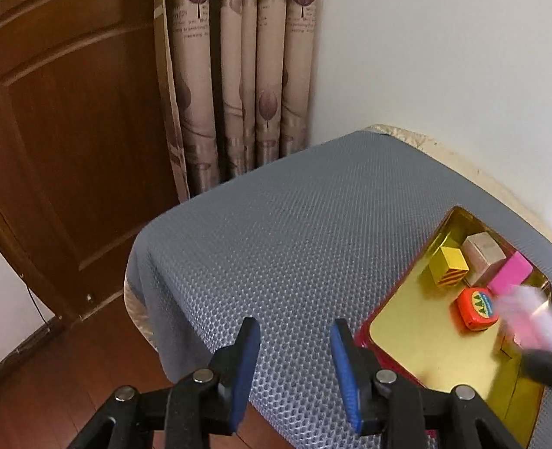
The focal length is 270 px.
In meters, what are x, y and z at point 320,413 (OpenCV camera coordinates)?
(0.033, 0.146, 0.168)

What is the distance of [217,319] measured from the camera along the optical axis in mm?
231

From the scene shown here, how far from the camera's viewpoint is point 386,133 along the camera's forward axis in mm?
566

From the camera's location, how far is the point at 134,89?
1.746ft

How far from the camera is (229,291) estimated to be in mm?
251

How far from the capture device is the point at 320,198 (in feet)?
1.195

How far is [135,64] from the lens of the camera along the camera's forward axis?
0.492 meters

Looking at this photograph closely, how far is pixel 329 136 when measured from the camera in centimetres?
78.6

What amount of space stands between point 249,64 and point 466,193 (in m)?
0.589

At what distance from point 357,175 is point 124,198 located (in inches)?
25.51

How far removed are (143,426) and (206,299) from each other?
7.60 inches

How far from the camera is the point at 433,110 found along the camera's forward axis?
50.9cm

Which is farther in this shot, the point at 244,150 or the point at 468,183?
the point at 244,150

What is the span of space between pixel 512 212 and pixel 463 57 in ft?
1.149

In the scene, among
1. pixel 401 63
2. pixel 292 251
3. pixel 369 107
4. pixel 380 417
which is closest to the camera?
pixel 380 417

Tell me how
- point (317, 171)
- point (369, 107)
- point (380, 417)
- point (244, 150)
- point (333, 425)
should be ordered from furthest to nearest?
point (244, 150)
point (369, 107)
point (317, 171)
point (333, 425)
point (380, 417)

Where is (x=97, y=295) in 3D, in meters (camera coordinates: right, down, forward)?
(-0.653, 0.232, 0.784)

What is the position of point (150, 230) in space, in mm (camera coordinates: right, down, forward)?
(-162, 4, 316)

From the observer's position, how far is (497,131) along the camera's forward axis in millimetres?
407

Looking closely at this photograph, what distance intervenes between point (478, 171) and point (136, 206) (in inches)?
36.78

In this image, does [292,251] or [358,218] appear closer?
[292,251]

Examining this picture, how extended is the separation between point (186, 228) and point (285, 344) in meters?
0.184

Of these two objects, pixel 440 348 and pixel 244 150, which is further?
pixel 244 150
